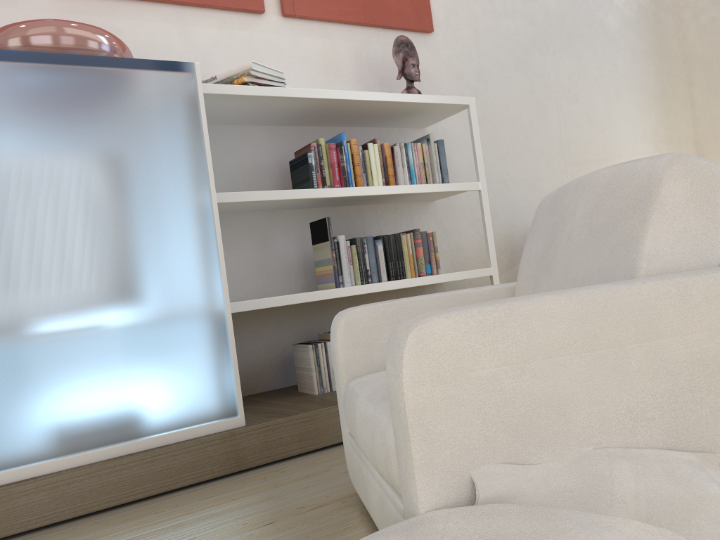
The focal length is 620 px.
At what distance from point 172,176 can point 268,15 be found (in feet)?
4.72

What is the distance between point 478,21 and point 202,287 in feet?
9.15

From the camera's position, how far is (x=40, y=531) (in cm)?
196

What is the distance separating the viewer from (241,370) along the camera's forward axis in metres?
3.07

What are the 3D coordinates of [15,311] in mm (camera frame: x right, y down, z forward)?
(-1106, 132, 2004)

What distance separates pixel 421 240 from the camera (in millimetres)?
3192

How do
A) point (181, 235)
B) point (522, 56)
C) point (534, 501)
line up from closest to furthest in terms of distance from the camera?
point (534, 501), point (181, 235), point (522, 56)

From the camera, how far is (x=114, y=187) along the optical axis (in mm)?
2190

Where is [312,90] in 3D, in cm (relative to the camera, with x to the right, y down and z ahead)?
(-22, -83, 288)

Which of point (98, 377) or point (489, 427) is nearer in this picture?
point (489, 427)

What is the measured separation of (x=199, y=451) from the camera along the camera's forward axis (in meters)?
2.23

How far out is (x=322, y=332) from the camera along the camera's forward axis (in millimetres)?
3077

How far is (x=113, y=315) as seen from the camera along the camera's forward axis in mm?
2153

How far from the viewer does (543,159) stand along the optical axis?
4274mm

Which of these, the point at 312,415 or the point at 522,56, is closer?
the point at 312,415

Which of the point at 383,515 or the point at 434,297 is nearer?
the point at 383,515

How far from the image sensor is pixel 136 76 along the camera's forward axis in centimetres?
226

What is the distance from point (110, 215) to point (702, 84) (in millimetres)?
4891

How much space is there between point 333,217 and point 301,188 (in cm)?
46

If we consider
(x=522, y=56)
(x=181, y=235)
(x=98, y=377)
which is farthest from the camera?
(x=522, y=56)

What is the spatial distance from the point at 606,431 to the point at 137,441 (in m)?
1.61

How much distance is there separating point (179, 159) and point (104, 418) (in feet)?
3.14

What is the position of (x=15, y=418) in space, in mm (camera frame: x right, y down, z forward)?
(-1095, 470, 1980)
